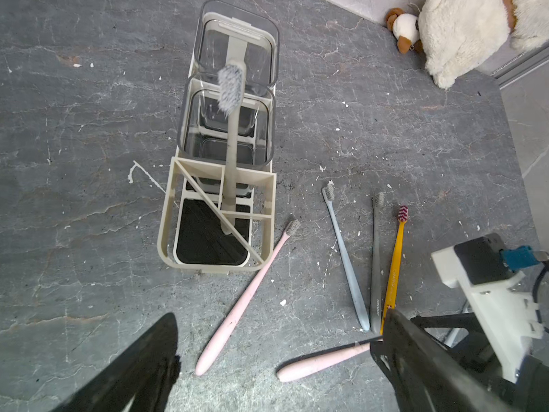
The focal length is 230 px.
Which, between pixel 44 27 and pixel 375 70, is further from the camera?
pixel 375 70

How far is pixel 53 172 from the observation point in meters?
0.242

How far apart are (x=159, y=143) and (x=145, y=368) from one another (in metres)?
0.257

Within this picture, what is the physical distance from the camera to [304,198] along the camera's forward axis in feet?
1.055

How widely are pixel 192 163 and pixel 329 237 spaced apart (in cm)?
21.5

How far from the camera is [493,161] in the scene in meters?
0.479

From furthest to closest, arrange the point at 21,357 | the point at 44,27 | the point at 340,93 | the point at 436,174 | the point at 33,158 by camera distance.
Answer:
the point at 436,174
the point at 340,93
the point at 44,27
the point at 33,158
the point at 21,357

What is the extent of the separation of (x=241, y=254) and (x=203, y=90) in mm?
161

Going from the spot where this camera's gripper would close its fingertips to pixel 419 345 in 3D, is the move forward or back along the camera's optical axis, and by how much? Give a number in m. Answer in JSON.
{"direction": "back", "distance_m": 0.026}

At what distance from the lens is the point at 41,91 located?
25.4 cm

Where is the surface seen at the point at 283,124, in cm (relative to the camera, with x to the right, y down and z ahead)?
(1.4, -11.4, 33.8)

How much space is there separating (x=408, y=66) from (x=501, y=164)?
28.6 centimetres

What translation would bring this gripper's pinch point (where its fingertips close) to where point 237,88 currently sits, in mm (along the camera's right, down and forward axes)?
(-23, -105, 23)

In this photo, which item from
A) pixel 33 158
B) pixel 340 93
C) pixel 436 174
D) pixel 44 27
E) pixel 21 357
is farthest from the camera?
pixel 436 174

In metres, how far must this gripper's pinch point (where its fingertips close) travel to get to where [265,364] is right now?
0.204

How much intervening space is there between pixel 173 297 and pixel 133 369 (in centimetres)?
19.9

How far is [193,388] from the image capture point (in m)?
0.239

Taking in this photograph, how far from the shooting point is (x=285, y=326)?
0.913ft

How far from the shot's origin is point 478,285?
0.177m

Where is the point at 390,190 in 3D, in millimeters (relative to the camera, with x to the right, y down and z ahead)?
(191, -25, 373)

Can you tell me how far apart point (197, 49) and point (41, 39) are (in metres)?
0.209

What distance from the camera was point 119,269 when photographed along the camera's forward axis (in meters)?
0.242

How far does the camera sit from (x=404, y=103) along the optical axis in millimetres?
432

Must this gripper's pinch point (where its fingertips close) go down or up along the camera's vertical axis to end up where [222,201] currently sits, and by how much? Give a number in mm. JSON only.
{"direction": "up", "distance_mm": 50}

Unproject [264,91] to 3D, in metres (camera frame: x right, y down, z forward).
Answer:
(-0.009, -0.104, 0.220)

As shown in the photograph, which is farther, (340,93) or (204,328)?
(340,93)

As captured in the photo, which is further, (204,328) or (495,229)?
(495,229)
